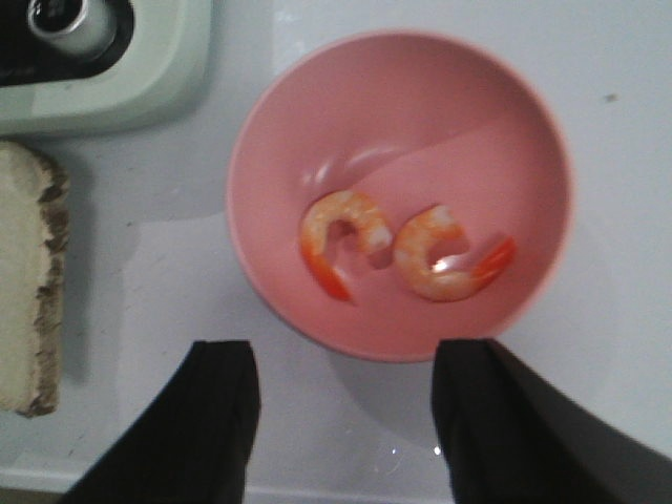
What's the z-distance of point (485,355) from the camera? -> approx. 103 millimetres
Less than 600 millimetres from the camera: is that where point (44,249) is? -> yes
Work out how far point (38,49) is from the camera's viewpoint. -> approx. 247 millimetres
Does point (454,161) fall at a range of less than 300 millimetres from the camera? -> yes
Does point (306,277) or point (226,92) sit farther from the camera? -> point (226,92)
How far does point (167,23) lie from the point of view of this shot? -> approx. 237 millimetres
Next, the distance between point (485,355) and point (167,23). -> approx. 211 millimetres
